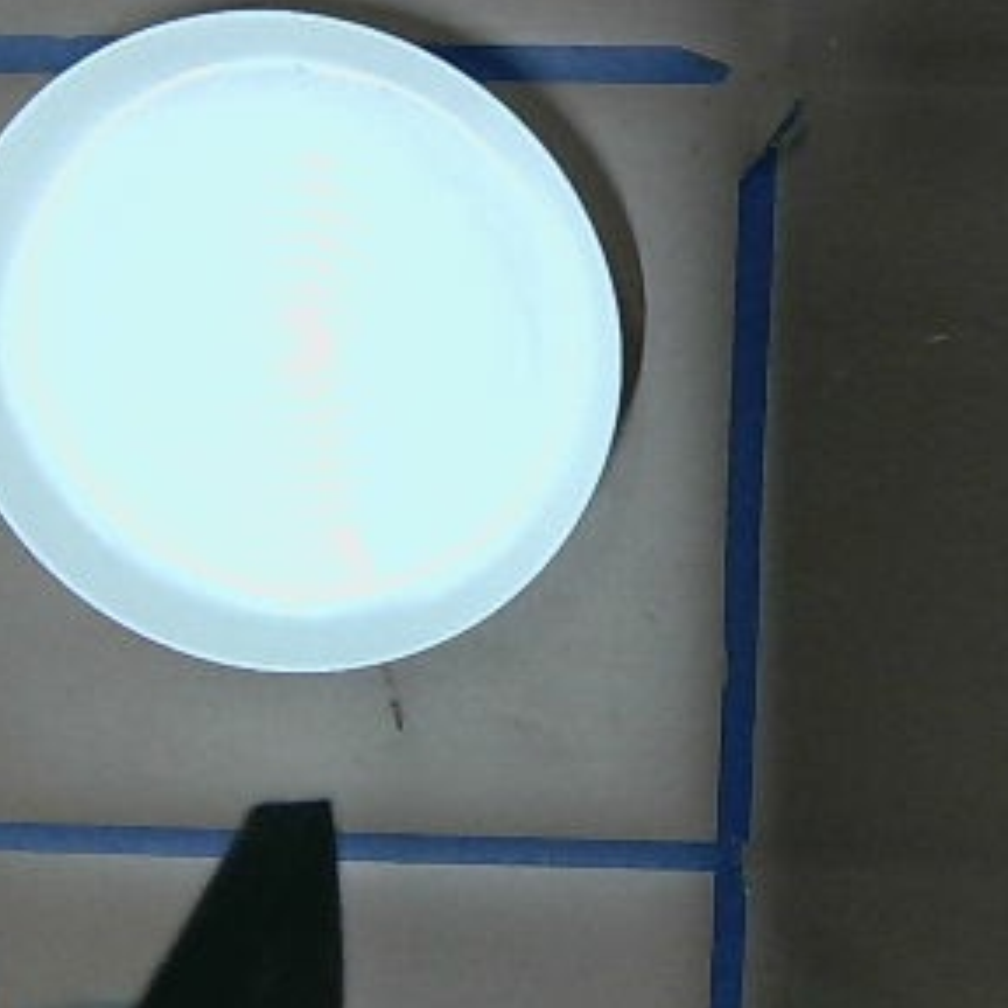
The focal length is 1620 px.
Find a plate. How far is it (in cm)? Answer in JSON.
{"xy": [285, 334], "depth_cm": 44.6}
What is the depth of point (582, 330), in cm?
43.9
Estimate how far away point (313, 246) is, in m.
0.440
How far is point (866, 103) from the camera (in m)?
0.431
